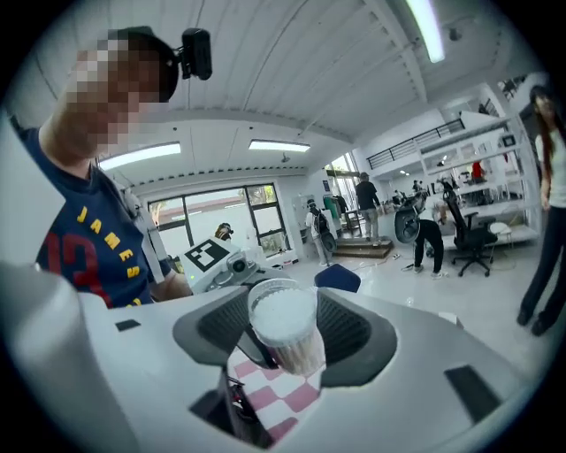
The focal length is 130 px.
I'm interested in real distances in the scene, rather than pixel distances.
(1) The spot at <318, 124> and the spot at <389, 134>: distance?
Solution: 5.58 meters
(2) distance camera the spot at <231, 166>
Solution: 3.05 meters
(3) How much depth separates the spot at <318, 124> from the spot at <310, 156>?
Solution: 1.42 meters
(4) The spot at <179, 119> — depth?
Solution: 1.08 meters
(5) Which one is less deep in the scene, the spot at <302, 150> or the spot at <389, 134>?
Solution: the spot at <302, 150>
